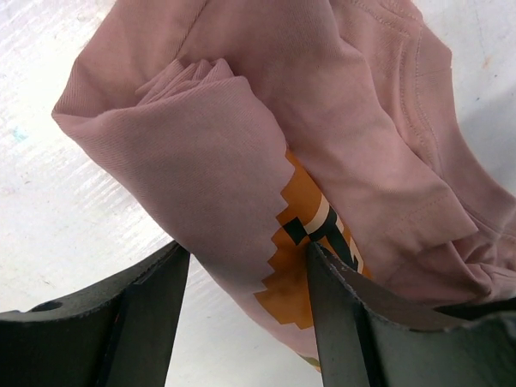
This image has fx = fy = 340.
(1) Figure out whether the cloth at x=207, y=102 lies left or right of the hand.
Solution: Left.
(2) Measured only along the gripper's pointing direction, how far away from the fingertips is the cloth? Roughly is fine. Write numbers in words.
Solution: Twenty-eight millimetres.
